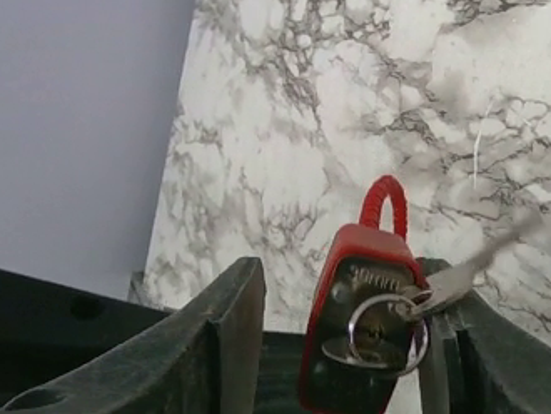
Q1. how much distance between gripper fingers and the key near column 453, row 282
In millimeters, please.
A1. Distance is 35 mm.

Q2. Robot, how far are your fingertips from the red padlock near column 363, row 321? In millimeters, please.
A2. About 17 mm.

